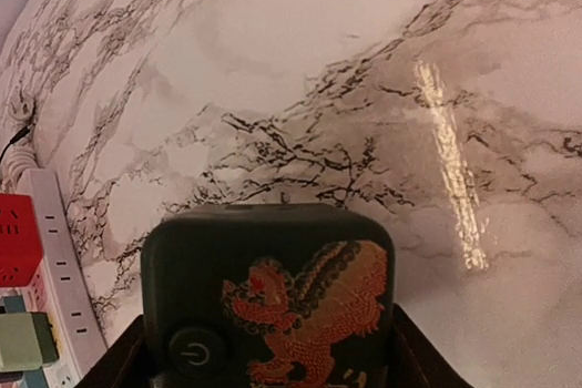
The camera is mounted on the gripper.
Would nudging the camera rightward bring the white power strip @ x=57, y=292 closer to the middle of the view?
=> no
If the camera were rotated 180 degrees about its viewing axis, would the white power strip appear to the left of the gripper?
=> no
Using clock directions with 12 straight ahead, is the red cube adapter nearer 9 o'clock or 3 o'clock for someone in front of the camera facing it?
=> 3 o'clock
